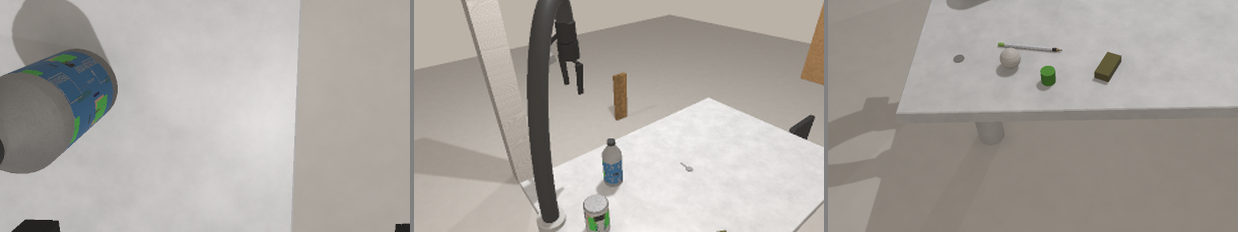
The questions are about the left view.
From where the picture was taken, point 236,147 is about forty-seven centimetres away.
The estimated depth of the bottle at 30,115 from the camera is thirty-three centimetres.
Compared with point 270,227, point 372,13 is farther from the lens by fifty-six centimetres.
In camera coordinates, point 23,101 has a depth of thirty-three centimetres.
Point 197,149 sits forty-seven centimetres from the camera.
